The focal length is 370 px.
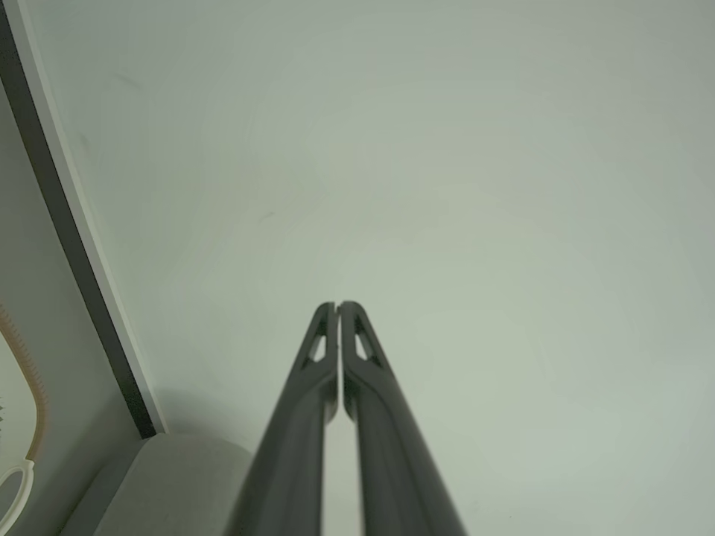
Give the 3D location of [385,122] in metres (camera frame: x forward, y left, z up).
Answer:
(0.539, -0.040, 0.211)

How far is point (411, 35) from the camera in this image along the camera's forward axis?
0.493m

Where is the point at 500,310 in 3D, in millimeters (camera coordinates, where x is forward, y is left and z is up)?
(687, -264, -78)

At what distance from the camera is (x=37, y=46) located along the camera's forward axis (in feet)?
1.537

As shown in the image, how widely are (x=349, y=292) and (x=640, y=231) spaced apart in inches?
19.53

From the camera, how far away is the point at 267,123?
0.532 m

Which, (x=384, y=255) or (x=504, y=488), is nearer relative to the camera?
(x=384, y=255)

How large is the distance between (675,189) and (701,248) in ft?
0.437

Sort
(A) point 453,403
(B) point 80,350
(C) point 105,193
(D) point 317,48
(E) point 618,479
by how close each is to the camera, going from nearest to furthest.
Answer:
(D) point 317,48 → (C) point 105,193 → (B) point 80,350 → (A) point 453,403 → (E) point 618,479

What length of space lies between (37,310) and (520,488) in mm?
1139

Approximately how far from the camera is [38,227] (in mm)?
542

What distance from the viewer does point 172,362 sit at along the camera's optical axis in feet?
2.361

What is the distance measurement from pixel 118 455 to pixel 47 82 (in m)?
0.658

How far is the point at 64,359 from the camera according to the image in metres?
0.587

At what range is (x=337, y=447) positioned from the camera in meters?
0.792

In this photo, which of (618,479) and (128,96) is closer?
(128,96)

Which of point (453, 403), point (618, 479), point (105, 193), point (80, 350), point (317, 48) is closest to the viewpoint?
point (317, 48)

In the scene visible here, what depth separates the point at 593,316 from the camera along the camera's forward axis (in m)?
0.697

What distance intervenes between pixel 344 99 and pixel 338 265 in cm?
26.1

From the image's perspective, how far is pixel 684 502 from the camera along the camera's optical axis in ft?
3.189

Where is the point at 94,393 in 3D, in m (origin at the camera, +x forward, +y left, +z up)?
(0.657, 0.518, -0.247)

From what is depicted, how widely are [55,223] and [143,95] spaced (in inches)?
10.88

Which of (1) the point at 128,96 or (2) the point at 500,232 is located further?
(2) the point at 500,232
